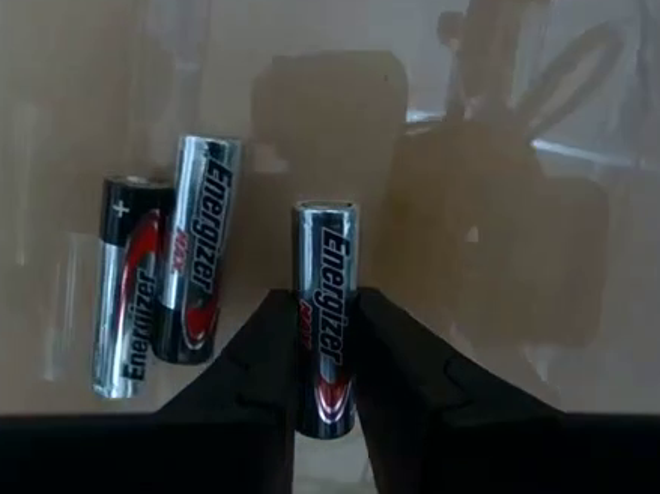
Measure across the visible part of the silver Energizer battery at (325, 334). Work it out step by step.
Physical span ≈ 4.5 cm
Edges: (325, 201), (325, 439)
Apparent span = 439 - 201 = 238 px
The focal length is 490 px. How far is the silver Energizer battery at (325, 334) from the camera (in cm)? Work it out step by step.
Depth = focal length × physical span / apparent span = 490 × 4.5 / 238 = 9.3 cm
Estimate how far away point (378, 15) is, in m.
0.105
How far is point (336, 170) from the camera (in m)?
0.113
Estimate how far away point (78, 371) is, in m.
0.125
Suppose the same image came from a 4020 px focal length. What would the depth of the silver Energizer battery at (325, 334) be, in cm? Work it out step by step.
Depth = focal length × physical span / apparent span = 4020 × 4.5 / 238 = 76.0 cm
